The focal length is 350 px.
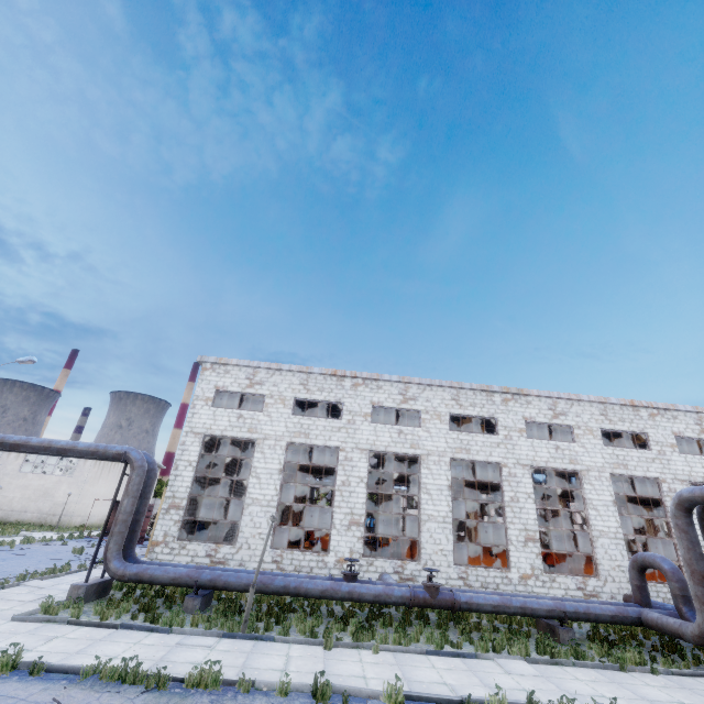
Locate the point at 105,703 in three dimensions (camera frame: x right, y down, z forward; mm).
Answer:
(-4568, 6502, 6512)

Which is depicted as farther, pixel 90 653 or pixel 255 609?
pixel 255 609

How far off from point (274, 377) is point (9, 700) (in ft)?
49.9

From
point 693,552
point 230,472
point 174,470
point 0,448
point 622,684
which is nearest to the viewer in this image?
point 622,684

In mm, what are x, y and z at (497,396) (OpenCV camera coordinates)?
(8747, 2674, 21125)

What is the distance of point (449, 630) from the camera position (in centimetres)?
1307

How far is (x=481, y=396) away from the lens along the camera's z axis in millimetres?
21047

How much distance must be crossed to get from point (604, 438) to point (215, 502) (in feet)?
107

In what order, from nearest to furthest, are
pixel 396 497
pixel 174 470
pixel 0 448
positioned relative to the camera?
1. pixel 0 448
2. pixel 174 470
3. pixel 396 497

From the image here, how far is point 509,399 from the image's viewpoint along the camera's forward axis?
830 inches

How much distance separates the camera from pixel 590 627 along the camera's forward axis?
1491 centimetres

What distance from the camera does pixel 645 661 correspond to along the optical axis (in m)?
10.9

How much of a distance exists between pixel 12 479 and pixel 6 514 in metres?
3.38

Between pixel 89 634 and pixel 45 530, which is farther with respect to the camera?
pixel 45 530

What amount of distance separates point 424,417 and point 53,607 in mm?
16827

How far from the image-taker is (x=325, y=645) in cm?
1004

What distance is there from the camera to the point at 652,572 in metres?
20.4

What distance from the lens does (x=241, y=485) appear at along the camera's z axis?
1247 inches

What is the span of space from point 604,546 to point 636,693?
34.9 ft

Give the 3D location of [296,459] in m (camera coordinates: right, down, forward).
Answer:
(-5.74, 11.08, 36.38)

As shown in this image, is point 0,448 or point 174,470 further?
point 174,470

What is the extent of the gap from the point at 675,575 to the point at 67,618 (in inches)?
806

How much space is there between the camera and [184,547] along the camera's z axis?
16812 mm
